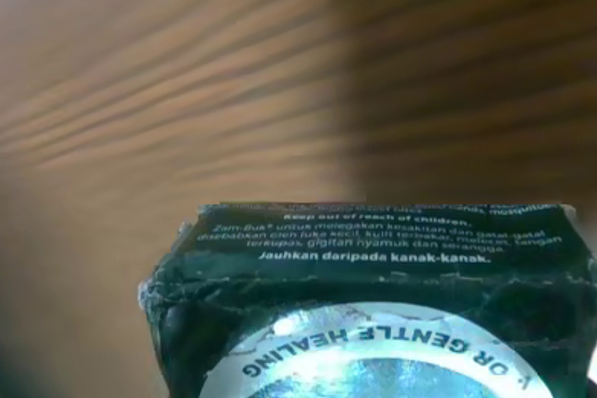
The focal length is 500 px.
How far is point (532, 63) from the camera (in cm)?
9.0
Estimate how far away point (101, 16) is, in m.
0.139
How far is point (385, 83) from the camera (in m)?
0.106
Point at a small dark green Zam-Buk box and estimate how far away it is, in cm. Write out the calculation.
Position in the image: (374, 290)
Edges: (158, 356), (591, 356)
Apparent size = 591 - 158 = 433 px
Physical size: about 5.5 cm
Distance = focal length * physical size / apparent size = 500 * 5.5 / 433 = 6.4 cm
